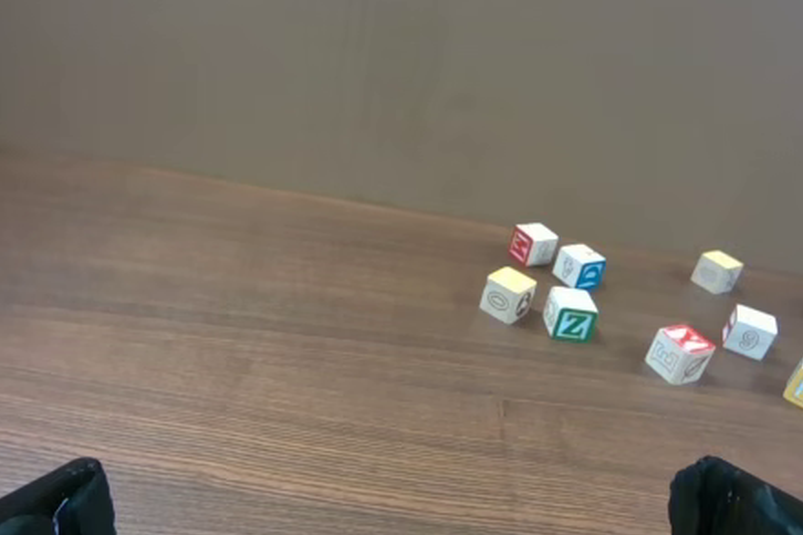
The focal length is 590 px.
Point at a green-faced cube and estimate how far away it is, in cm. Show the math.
Position in the image: (570, 311)
Endpoints: (567, 341), (574, 288)
Size in pixels = sqrt((574 - 567)^2 + (341 - 288)^2) = 53 px
Real size: about 4.1 cm
Depth = focal length * real size / size in pixels = 590 * 4.1 / 53 = 45.6 cm
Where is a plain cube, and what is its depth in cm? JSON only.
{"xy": [752, 329], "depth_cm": 47.1}
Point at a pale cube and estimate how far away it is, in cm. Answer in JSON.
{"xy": [719, 269], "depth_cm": 56.5}
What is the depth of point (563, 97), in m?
0.57
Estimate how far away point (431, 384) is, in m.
0.39
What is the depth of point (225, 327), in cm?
40.3
